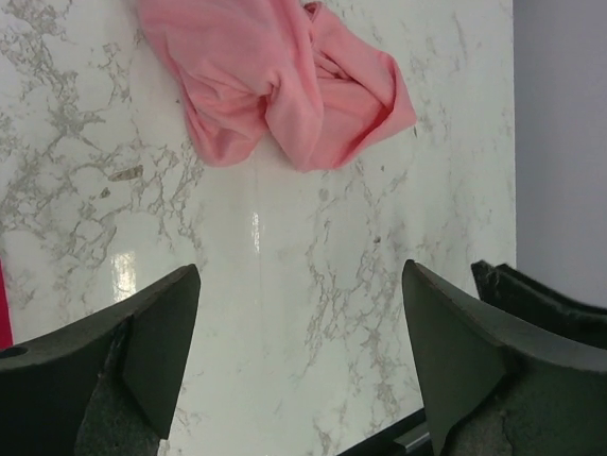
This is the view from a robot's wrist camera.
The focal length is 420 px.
The z-distance from the camera to the spot at pixel (531, 450) is 2.7 inches.
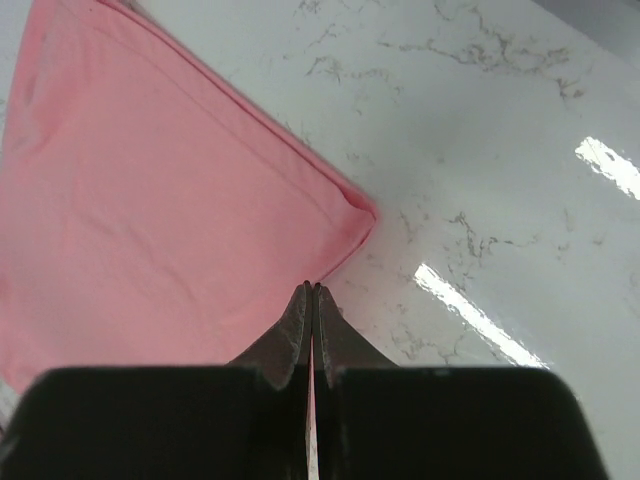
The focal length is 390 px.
The z-distance from the camera to the spot at pixel (319, 26) is 7.9 inches.
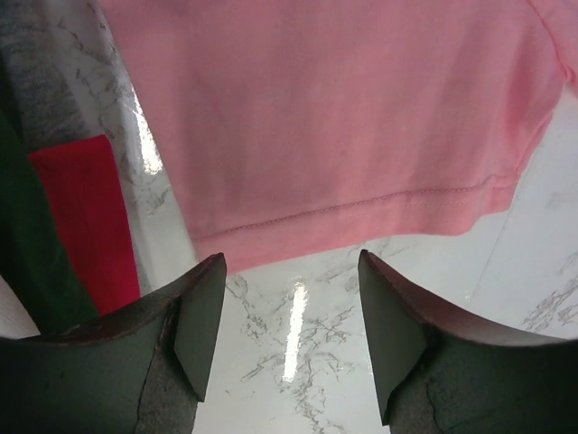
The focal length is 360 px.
The z-distance from the camera to the spot at pixel (61, 227) is 5.0 inches.
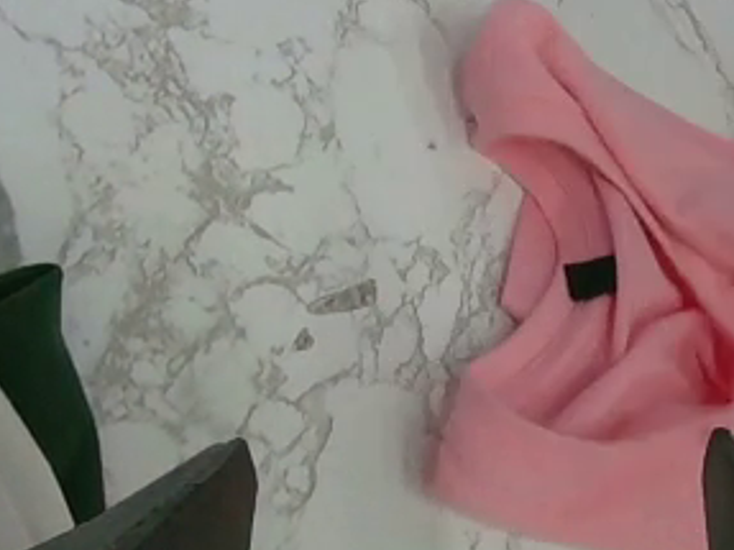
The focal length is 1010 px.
The z-distance from the camera to the spot at pixel (622, 167) is 14.3 inches.
